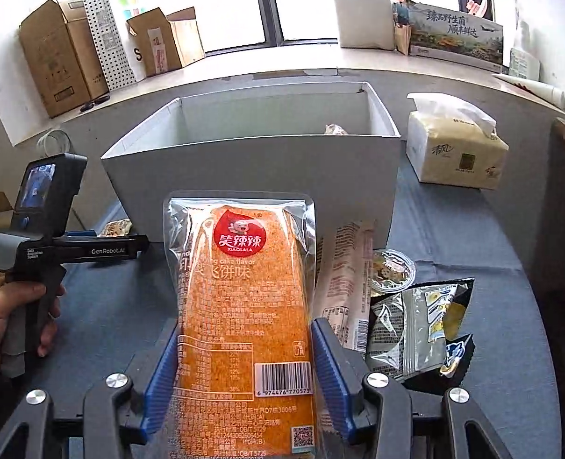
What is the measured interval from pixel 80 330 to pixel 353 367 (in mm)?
280

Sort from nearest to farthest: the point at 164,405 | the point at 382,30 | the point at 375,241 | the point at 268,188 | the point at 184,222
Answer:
the point at 164,405 → the point at 184,222 → the point at 268,188 → the point at 375,241 → the point at 382,30

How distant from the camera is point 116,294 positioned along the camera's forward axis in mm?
266

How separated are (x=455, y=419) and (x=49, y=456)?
104 millimetres

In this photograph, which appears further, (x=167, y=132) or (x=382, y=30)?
(x=382, y=30)

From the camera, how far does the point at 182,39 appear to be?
700mm

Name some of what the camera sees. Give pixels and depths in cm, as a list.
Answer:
- windowsill (297, 71): 42.8 cm

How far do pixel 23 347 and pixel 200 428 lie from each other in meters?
0.225

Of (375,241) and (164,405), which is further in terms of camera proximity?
(375,241)

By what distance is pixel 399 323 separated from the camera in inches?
7.10

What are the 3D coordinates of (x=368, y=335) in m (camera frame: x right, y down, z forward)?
(0.061, 0.071, 0.182)

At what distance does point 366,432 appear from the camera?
6.0 centimetres

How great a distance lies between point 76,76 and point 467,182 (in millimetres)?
977

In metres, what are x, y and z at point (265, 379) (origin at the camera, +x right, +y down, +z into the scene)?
(-0.005, 0.055, 0.096)

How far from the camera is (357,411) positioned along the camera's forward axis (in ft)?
0.215

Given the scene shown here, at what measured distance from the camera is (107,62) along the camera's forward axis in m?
0.642

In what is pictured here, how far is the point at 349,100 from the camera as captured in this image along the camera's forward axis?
37.3 cm

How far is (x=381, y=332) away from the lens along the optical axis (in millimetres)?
182
